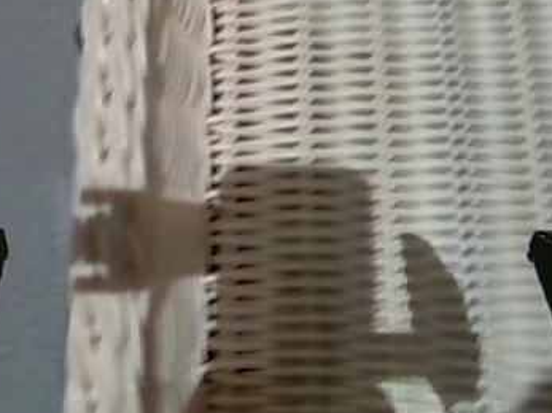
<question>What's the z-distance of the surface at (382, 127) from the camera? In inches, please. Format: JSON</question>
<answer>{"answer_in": 8.4}</answer>
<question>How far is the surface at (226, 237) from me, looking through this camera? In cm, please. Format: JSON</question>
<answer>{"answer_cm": 19.9}</answer>
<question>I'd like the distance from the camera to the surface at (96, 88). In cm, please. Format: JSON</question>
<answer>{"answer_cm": 14.6}</answer>
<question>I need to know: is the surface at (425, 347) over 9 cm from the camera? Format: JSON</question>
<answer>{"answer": true}</answer>
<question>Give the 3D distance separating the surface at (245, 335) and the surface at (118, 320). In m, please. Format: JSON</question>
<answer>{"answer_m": 0.068}</answer>
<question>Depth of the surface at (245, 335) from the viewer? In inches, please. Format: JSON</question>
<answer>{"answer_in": 7.7}</answer>
